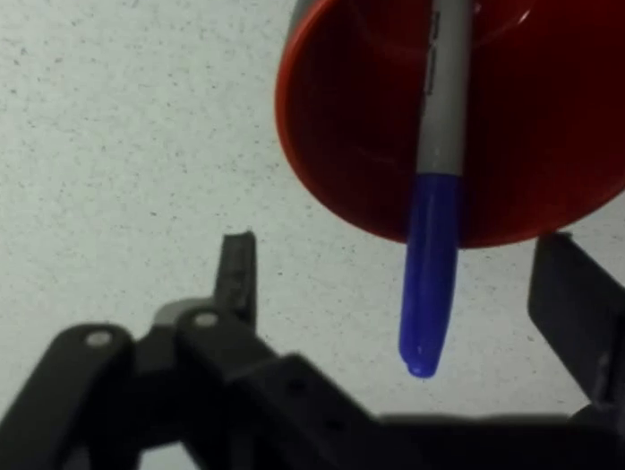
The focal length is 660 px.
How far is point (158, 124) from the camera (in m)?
0.277
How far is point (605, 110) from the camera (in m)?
0.170
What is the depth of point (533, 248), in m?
0.301
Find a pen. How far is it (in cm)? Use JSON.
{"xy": [433, 222], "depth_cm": 17.8}
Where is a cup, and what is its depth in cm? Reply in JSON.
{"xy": [581, 46], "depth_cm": 18.4}
